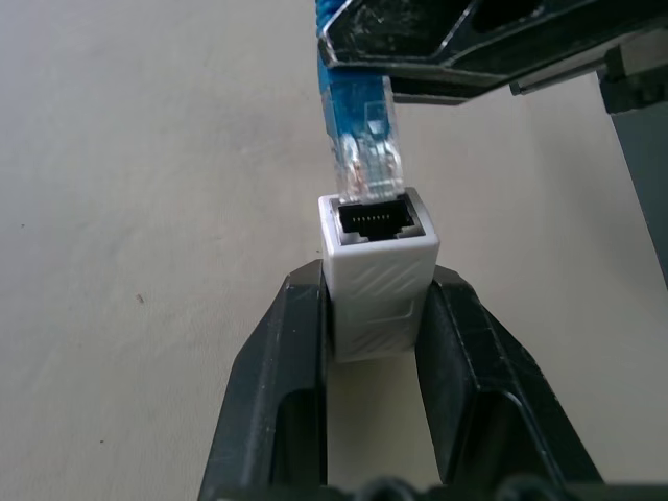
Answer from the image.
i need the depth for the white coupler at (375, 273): 7.5 cm
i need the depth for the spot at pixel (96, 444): 8.1 cm
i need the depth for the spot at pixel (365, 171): 7.3 cm
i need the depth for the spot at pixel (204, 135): 11.6 cm
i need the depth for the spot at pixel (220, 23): 13.4 cm
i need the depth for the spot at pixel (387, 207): 7.6 cm
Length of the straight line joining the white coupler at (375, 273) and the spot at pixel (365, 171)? 1.8 cm
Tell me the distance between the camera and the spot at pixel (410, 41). 6.3 cm
